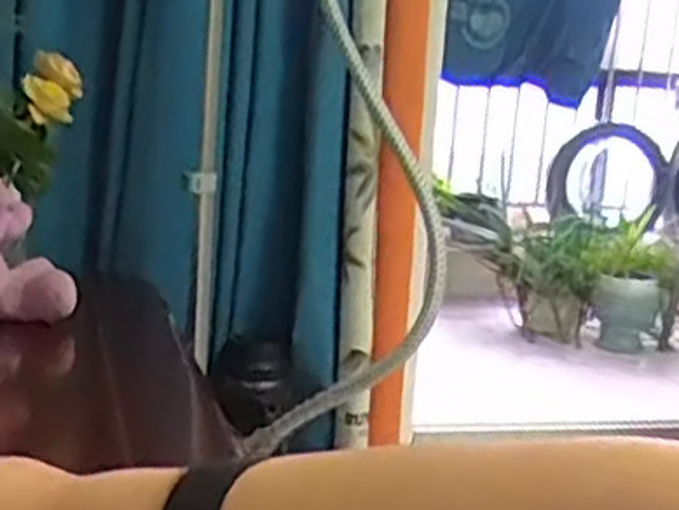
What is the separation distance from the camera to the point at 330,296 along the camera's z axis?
1739 millimetres

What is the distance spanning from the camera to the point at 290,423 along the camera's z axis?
147.9 centimetres

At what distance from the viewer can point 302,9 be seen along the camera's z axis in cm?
158.4

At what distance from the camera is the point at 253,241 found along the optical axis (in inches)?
64.46

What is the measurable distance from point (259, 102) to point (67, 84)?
0.363 metres

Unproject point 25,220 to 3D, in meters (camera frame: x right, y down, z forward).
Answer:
(-0.346, -0.038, 1.143)

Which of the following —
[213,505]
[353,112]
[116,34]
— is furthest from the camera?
[353,112]

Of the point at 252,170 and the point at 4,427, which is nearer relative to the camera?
the point at 4,427

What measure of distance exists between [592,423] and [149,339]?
1414 millimetres

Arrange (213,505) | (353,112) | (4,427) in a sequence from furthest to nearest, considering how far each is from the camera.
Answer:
(353,112) > (4,427) > (213,505)

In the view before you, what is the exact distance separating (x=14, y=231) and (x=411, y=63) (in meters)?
0.913

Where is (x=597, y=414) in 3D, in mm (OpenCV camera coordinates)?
(646, 401, 2687)

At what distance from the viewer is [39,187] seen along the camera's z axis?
1.320 m

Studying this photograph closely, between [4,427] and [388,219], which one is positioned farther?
[388,219]

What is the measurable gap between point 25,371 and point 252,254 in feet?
1.980

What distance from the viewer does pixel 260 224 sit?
5.382 ft

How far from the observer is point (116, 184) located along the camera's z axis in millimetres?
1524

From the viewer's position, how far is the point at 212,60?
5.109ft

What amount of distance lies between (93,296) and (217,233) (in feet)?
0.688

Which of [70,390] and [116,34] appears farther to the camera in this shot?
[116,34]

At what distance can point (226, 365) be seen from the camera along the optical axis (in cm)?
168.5

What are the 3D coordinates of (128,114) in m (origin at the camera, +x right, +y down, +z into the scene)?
(-0.306, -0.204, 1.513)

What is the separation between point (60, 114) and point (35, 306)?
0.873ft
